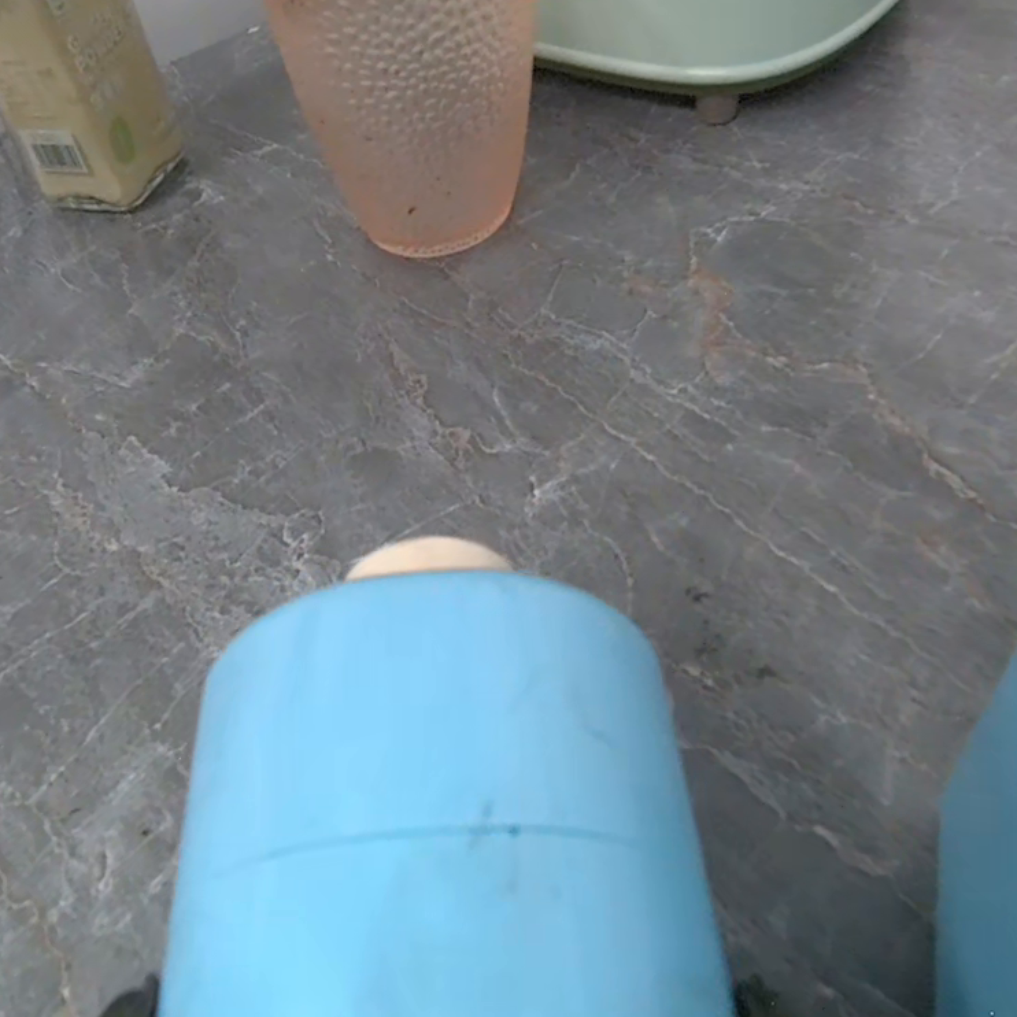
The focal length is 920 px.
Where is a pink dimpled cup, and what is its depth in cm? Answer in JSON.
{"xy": [411, 52], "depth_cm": 22.7}
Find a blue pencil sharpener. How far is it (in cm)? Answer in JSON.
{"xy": [437, 877], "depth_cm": 7.9}
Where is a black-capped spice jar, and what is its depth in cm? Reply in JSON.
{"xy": [51, 7], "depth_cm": 27.8}
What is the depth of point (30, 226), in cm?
33.2
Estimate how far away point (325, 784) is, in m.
0.09
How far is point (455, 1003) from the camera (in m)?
0.07
